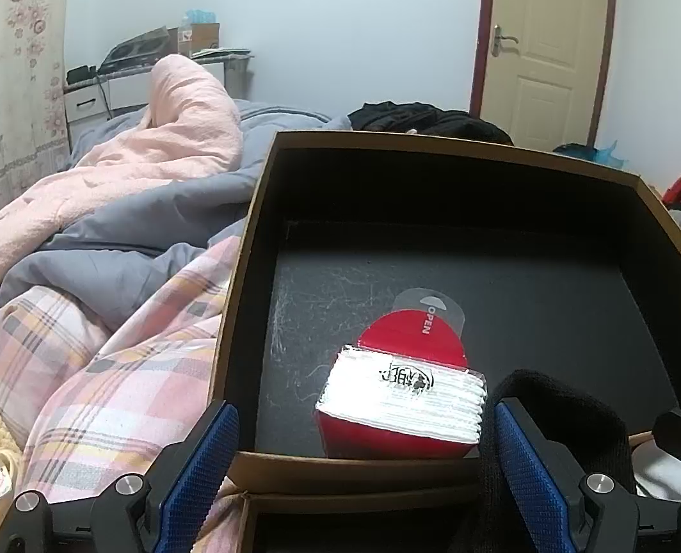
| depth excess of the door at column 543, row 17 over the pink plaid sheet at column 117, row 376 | 1.58 m |
